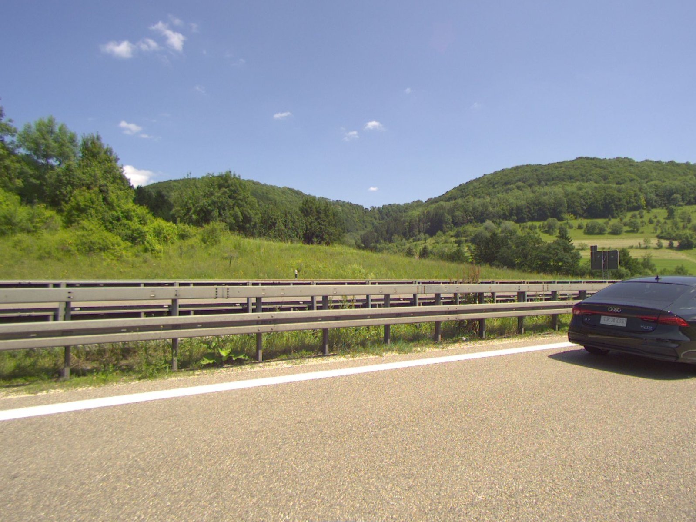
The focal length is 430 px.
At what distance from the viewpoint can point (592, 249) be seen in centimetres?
4842

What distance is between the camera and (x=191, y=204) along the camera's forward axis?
54080 millimetres

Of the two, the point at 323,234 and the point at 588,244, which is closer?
the point at 588,244

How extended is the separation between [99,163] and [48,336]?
44578mm

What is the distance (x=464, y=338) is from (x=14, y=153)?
177 feet

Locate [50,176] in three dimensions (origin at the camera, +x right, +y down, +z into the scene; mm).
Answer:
(-28565, -7790, 40937)

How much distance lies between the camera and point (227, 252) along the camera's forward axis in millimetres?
31346

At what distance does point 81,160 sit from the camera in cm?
4279

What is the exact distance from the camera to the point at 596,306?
20.8 ft

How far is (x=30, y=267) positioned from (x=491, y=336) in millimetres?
25192

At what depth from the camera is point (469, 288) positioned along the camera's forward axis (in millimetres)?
9413

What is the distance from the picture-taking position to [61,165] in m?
41.1

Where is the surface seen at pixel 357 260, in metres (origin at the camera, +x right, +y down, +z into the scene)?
(0.82, -0.06, 35.68)

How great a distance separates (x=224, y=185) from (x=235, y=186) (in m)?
2.73

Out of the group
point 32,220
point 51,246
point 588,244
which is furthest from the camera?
point 588,244

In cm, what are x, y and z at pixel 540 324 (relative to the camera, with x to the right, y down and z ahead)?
(494, 157, 1103)

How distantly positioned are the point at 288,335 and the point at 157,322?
2.37 metres

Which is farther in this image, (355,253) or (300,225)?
(300,225)

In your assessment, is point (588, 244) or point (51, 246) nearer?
point (51, 246)

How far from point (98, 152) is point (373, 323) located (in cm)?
4430

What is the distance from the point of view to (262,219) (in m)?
64.6

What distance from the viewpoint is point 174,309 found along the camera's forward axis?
292 inches

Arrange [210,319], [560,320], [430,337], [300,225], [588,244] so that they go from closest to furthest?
1. [210,319]
2. [560,320]
3. [430,337]
4. [588,244]
5. [300,225]
